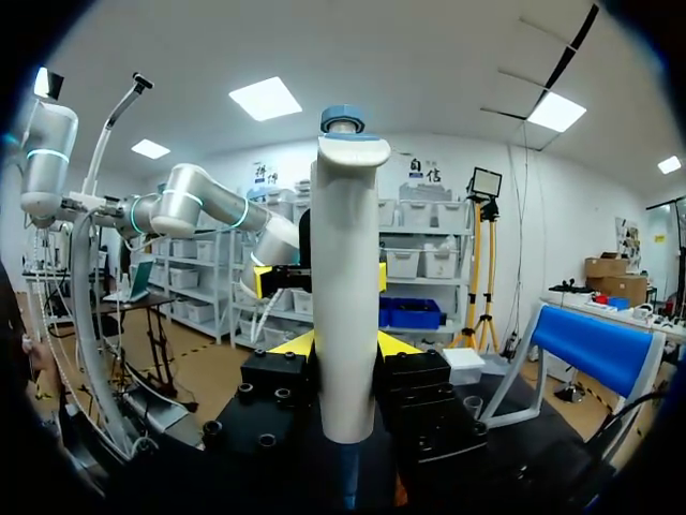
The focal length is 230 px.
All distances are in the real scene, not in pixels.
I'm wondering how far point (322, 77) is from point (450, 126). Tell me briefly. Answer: The 3D distance between point (450, 126) and point (322, 77) comes to 151 cm.
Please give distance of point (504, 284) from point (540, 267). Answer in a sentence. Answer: A string stretched from point (504, 284) to point (540, 267) would measure 61 cm.
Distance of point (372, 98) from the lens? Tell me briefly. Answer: The depth at point (372, 98) is 185 cm.
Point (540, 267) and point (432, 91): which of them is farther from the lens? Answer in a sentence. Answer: Comparing point (540, 267) with point (432, 91), the object at greater depth is point (540, 267).
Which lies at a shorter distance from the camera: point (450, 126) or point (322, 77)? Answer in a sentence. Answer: Of point (450, 126) and point (322, 77), the one in front from the camera's view is point (322, 77).
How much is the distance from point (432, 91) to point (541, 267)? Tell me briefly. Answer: The distance separating point (432, 91) and point (541, 267) is roughly 233 cm.
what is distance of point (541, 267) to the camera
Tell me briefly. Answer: The distance between the lens and point (541, 267) is 199 cm.
